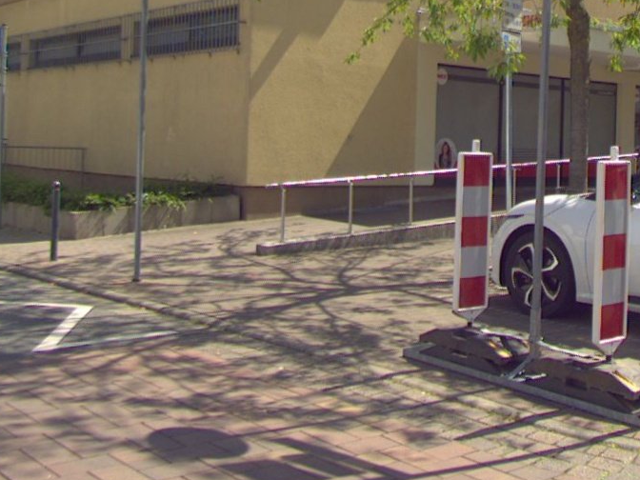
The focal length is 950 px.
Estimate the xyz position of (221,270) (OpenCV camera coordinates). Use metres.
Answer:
(-1.06, 0.30, 10.59)

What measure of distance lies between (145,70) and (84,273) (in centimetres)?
784

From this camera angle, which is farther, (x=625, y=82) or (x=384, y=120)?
(x=625, y=82)

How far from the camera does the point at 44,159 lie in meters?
21.5

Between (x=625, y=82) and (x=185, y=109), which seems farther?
(x=625, y=82)

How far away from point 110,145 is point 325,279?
10069 mm

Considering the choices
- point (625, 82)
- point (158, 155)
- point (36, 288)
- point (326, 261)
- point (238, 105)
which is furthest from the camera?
point (625, 82)

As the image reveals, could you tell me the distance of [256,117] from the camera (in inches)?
586

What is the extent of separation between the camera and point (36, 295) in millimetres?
9332

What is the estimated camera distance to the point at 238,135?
593 inches

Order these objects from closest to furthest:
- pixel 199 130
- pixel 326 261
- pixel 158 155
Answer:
pixel 326 261 < pixel 199 130 < pixel 158 155

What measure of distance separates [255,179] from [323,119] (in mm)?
1603

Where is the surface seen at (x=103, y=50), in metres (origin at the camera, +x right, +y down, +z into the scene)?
(-4.27, -3.62, 18.98)

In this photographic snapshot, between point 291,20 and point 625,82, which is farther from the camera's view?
point 625,82

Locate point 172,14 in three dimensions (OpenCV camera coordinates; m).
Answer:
(-2.56, -3.80, 16.59)

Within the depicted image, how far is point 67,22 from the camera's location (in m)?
20.4

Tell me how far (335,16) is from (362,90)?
1.32 meters

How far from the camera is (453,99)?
1768 cm

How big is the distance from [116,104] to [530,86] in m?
8.23

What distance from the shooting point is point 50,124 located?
21209 millimetres

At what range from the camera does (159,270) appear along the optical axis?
10.6 meters

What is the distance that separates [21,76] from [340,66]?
32.8 ft

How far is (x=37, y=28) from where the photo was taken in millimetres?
21775
